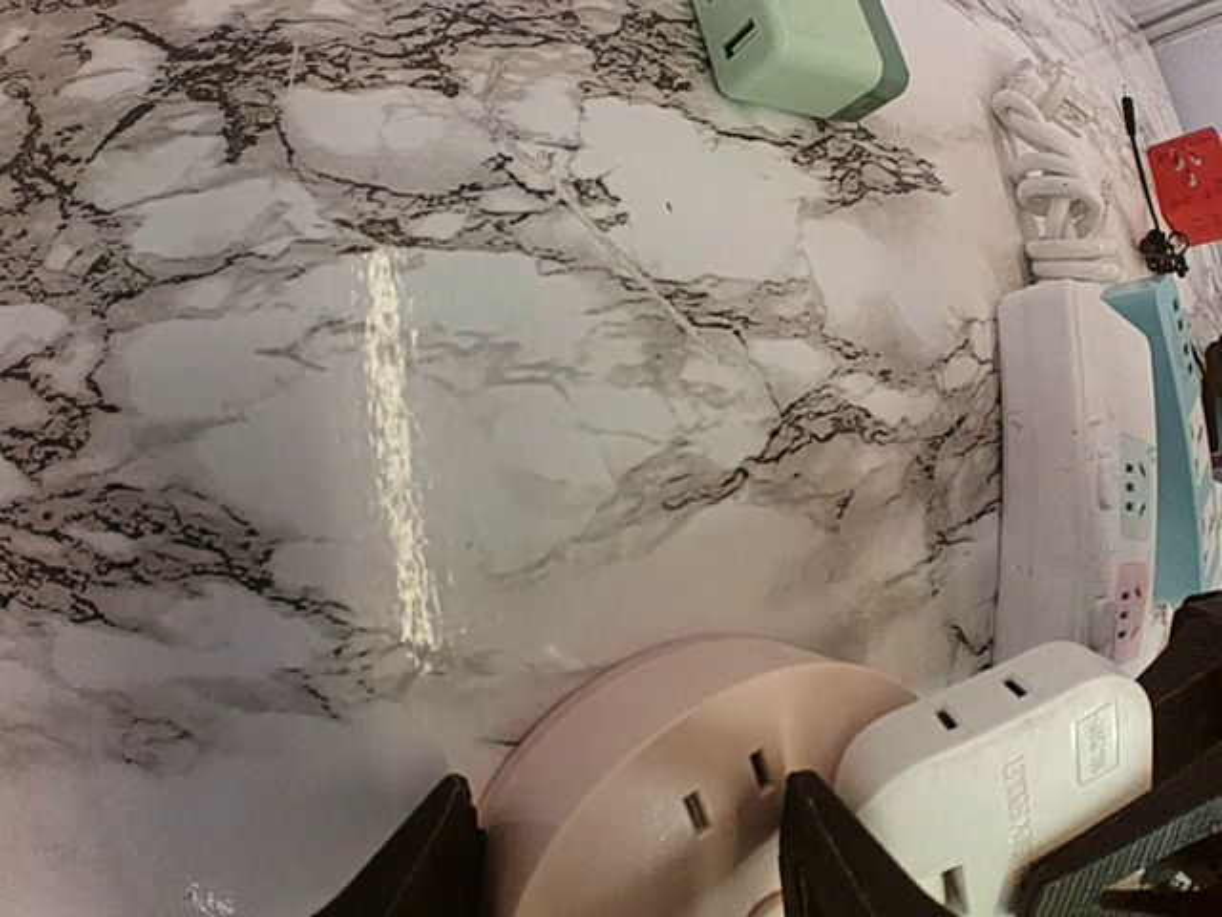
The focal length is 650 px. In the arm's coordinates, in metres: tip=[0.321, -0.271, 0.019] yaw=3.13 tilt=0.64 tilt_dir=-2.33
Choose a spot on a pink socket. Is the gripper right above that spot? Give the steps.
Pink socket: pixel (667, 784)
Going straight down, the gripper lands at: (629, 806)
Error right in the image: about 0.001 m
Error up in the image: about 0.007 m
Image right, in the arm's axes = (cos(yaw), sin(yaw)) = (cos(3.13), sin(3.13)) = (-1.000, 0.012)
Image up, in the arm's axes = (-sin(yaw), cos(yaw)) = (-0.012, -1.000)
Move = error right * image right + error up * image up = 0.001 * (-1.000, 0.012) + 0.007 * (-0.012, -1.000) = (-0.001, -0.007) m
Target = tip + move = (0.321, -0.271) + (-0.001, -0.007) = (0.320, -0.278) m
Distance to move = sqrt((-0.001)^2 + (-0.007)^2) = 0.007 m
Lined up (within 0.02 m)? 0.007 < 0.02, so yes
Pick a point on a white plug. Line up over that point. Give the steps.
White plug: pixel (993, 765)
Going straight down, the gripper lands at: (629, 806)
Error right in the image: about 0.042 m
Error up in the image: about 0.007 m
Image right, in the arm's axes = (cos(yaw), sin(yaw)) = (cos(3.13), sin(3.13)) = (-1.000, 0.012)
Image up, in the arm's axes = (-sin(yaw), cos(yaw)) = (-0.012, -1.000)
Move = error right * image right + error up * image up = 0.042 * (-1.000, 0.012) + 0.007 * (-0.012, -1.000) = (-0.042, -0.006) m
Target = tip + move = (0.321, -0.271) + (-0.042, -0.006) = (0.279, -0.277) m
Distance to move = sqrt((-0.042)^2 + (-0.006)^2) = 0.042 m
Already lined up (within 0.02 m)? 0.042 >= 0.02, so no
